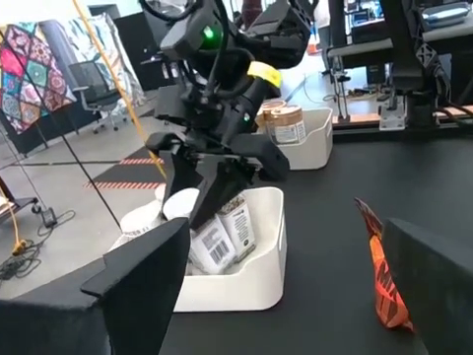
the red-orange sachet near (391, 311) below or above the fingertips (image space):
Below.
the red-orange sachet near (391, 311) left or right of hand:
Right.
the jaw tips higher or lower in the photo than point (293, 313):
Higher.
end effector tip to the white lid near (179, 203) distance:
242 mm.
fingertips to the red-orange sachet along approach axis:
133 mm.
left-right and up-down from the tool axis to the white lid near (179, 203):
92 mm left, 81 mm down.
